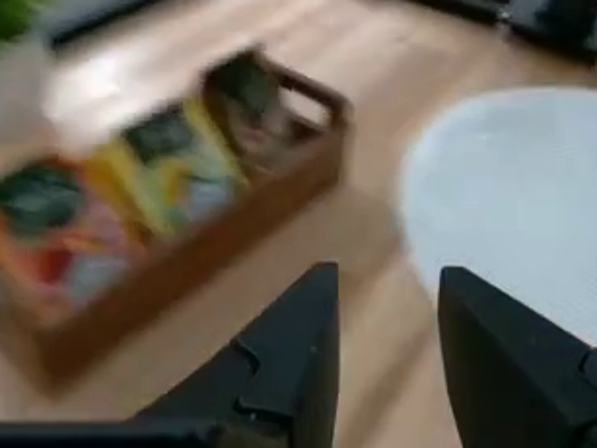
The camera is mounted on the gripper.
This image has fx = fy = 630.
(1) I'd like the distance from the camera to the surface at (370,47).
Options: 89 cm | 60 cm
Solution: 60 cm
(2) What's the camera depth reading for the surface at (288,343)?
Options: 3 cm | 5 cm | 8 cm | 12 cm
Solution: 8 cm
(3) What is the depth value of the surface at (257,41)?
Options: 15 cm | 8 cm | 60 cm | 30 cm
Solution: 60 cm
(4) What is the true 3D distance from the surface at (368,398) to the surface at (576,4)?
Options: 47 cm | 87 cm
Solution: 47 cm
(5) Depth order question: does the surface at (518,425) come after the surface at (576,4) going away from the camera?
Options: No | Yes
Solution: No
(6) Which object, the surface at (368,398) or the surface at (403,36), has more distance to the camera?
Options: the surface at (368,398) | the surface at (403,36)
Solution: the surface at (403,36)
